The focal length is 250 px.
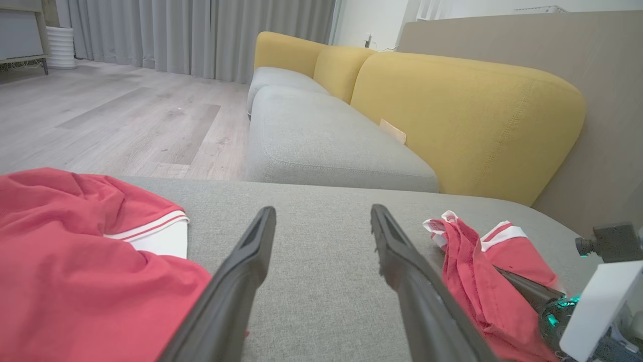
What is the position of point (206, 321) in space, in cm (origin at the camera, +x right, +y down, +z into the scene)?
(-2.8, 3.1, 5.8)

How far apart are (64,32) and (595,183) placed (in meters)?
3.728

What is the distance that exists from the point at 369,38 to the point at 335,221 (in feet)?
7.525

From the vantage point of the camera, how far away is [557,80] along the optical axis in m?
0.618

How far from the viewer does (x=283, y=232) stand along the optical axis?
0.296m

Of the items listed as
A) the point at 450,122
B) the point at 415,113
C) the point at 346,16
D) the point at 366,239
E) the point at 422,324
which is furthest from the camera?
the point at 346,16

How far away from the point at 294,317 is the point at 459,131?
2.510ft

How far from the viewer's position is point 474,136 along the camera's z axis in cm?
70.2

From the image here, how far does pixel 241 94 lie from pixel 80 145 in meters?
1.819

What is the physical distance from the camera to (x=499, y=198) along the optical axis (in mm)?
733

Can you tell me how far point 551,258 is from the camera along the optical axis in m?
0.374

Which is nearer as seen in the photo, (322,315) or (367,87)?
(322,315)

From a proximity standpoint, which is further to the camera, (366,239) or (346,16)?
(346,16)

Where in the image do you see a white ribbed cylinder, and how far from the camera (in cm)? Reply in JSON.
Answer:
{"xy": [62, 48], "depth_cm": 210.7}

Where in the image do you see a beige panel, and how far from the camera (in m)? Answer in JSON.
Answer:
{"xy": [552, 35], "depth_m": 0.779}

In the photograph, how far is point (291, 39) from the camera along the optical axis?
2.514 meters

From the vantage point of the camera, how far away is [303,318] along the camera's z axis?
20.7 centimetres

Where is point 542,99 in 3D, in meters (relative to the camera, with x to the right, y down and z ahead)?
(0.563, -0.237, 0.599)

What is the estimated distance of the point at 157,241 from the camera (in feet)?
0.800

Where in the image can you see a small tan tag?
[393, 131]
